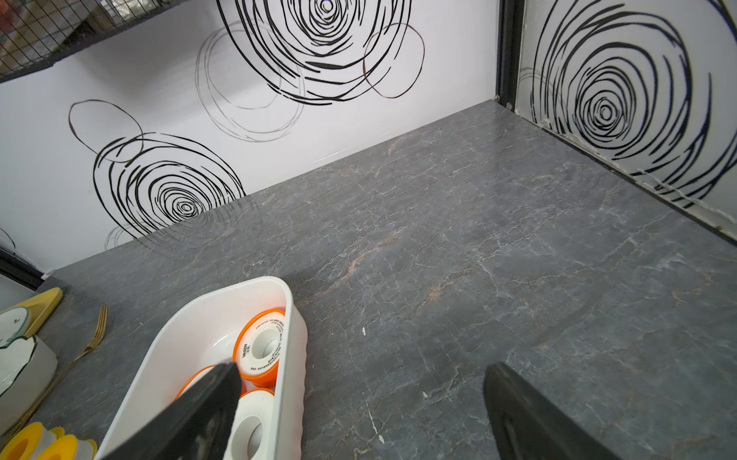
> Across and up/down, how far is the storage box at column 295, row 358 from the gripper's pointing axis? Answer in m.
left by 0.061 meters, down by 0.116 meters
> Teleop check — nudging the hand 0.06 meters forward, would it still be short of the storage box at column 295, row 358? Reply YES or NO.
YES
